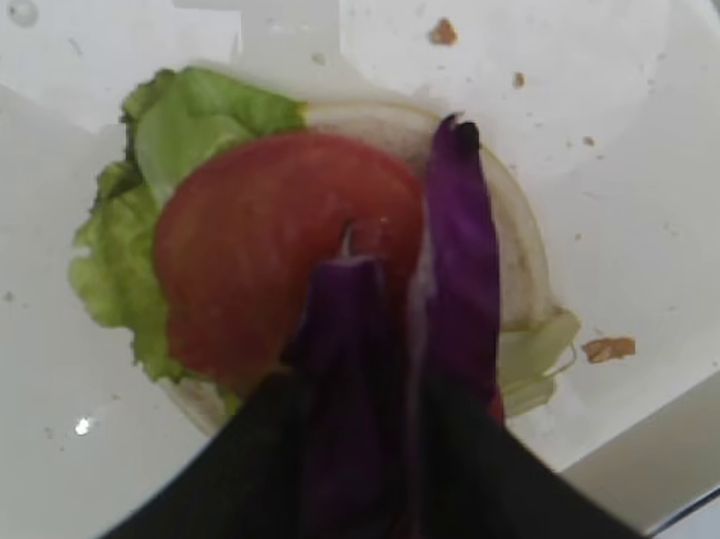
the depth at the purple cabbage at (x=396, y=370)? Round it. 0.13 m
What is the two-direction offset between the gripper axis and the tomato slices at (x=273, y=255)? Round it. Left: 0.02 m and up: 0.02 m
